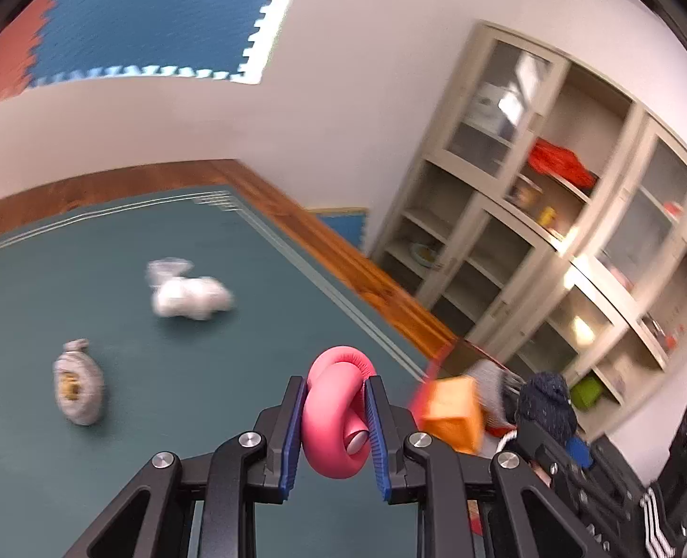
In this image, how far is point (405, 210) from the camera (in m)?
1.547

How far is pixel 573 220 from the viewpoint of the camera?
3.698ft

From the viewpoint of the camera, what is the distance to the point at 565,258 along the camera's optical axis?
98.8 centimetres

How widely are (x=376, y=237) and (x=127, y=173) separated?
4.266ft

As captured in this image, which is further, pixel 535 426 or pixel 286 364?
pixel 286 364

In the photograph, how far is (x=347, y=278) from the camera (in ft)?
1.441

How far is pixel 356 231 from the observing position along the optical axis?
1.331m

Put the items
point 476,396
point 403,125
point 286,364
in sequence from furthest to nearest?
1. point 403,125
2. point 286,364
3. point 476,396

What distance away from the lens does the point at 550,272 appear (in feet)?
3.420

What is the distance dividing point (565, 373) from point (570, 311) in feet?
1.016

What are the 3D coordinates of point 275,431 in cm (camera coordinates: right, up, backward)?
(-2.0, -4.4, -7.5)

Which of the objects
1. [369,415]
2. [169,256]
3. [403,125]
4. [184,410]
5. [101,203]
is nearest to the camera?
[369,415]

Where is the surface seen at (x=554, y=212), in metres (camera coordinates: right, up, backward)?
(1.057, 0.364, -1.165)

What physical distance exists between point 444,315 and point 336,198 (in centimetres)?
91.9

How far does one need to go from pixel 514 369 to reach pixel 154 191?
5.582ft

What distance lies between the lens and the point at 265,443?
70mm

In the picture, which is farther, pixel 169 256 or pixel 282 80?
pixel 282 80

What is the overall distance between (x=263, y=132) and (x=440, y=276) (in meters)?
1.076

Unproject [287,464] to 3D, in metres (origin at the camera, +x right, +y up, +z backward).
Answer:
(-0.015, -0.048, -0.065)

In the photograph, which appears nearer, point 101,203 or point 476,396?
point 476,396

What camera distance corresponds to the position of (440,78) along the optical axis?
104.6cm

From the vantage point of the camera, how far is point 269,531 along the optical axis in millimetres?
143

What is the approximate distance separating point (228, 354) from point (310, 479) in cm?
13.7
